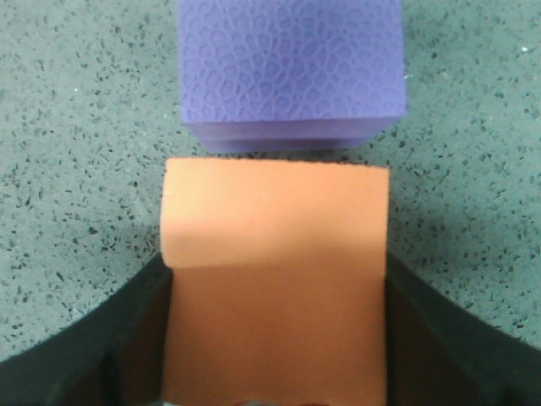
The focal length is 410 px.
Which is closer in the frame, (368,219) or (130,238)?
(368,219)

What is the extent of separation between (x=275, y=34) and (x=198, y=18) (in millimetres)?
22

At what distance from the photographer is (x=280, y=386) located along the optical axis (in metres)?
0.100

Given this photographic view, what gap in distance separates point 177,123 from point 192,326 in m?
0.095

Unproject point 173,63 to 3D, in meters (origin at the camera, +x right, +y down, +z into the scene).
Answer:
(-0.040, -0.050, 0.173)

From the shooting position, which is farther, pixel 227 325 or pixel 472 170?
pixel 472 170

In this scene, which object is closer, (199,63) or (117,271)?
(199,63)

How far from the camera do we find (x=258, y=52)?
11.2 centimetres

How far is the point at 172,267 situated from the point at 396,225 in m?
0.100

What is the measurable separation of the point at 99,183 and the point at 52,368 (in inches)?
4.52

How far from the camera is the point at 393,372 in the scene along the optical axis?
96mm

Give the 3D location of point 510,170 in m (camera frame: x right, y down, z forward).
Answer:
(0.097, -0.006, 0.170)

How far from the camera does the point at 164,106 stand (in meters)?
0.172

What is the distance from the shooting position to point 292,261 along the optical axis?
102 millimetres

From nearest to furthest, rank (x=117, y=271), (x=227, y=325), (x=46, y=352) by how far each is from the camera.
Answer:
(x=46, y=352) → (x=227, y=325) → (x=117, y=271)

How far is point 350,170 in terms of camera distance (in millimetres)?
103

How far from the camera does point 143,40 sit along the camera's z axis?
0.569ft

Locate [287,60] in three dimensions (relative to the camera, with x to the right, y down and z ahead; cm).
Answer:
(0.4, -3.3, 11.2)

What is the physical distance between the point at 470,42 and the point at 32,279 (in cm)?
20.3

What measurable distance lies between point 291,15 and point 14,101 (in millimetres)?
126

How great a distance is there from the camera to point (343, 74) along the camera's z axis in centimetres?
11.2

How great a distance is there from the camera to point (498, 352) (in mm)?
69

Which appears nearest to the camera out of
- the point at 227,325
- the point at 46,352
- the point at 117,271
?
the point at 46,352
